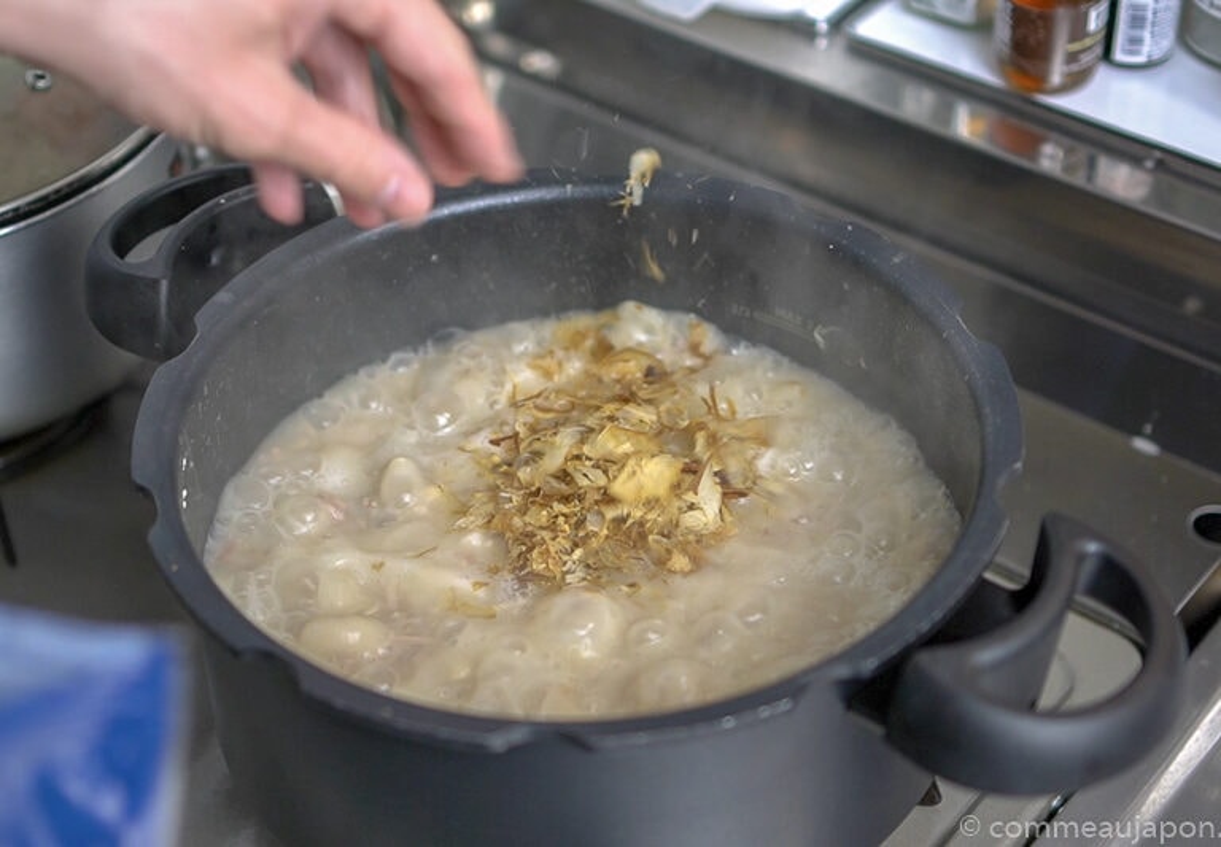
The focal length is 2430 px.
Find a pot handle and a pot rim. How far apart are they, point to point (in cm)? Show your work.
Pot handle: pixel (1010, 671), depth ≈ 63.2 cm
Pot rim: pixel (577, 731), depth ≈ 61.2 cm
Gap in the image plane ≈ 11.3 cm
Depth gap = 63.2 - 61.2 = 2.0 cm
Distance = √(gap in the image plane² + depth gap²) = √(11.3² + 2.0²) = 11.5 cm
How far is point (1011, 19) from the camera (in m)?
0.913
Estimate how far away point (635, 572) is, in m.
0.764
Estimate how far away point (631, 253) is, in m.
0.850
